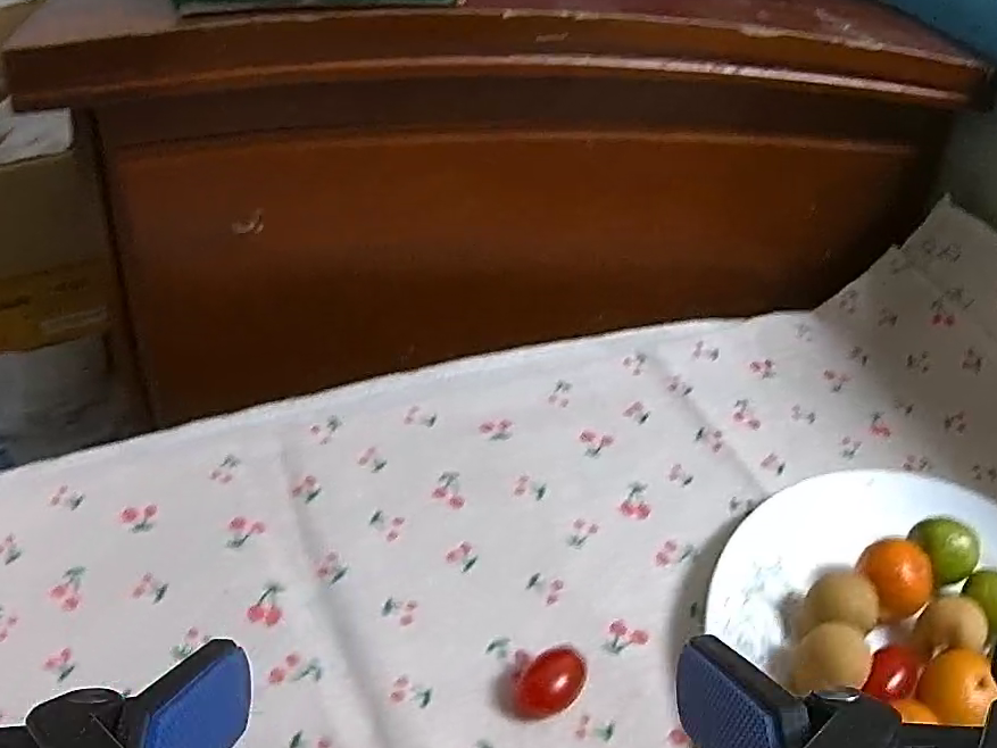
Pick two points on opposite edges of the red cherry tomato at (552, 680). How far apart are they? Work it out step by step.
Real size ≈ 2.7 cm
Endpoints: (520, 713), (579, 654)
Apparent size = √((579 − 520)² + (713 − 654)²) = 83 px
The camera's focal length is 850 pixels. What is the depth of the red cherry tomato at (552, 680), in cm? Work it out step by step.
Depth = focal length × real size ÷ apparent size = 850 × 2.7 ÷ 83 = 27.7 cm
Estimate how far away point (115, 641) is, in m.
0.280
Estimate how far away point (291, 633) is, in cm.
29.0
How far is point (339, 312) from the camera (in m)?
0.410
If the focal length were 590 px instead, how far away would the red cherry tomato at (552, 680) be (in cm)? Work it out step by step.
Depth = focal length × real size ÷ apparent size = 590 × 2.7 ÷ 83 = 19.2 cm
